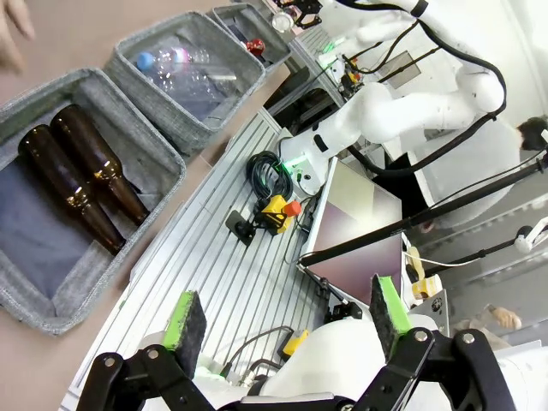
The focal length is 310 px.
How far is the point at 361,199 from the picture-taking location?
3.702ft

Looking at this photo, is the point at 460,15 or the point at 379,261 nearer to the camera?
the point at 379,261

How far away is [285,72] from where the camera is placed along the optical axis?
100.7 cm

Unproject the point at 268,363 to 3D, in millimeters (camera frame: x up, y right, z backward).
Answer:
(-335, -12, -622)

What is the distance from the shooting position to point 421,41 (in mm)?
2297

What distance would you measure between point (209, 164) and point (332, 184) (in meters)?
0.584

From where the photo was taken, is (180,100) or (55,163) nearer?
(55,163)

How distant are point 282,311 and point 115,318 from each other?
0.428 m

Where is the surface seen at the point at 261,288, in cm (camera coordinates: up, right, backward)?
(-18.8, -3.0, -73.4)

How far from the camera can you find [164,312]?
0.517 meters

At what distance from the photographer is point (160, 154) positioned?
0.404 m

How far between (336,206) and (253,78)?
1.722 feet

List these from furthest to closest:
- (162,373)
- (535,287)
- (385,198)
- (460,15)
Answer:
(460,15) → (535,287) → (385,198) → (162,373)

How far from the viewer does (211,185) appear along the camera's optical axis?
2.410 feet

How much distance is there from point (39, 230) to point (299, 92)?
5.556 feet

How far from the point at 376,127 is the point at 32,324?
0.779m

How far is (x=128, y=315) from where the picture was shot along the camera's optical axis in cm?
46.3

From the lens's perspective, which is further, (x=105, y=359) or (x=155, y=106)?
(x=155, y=106)

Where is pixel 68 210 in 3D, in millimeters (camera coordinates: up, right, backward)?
(0, -256, -327)

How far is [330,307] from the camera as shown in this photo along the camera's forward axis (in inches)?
34.98

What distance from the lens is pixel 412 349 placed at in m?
0.087

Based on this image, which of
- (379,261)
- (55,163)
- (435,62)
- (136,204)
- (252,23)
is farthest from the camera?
(435,62)

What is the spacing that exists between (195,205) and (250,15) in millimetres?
624
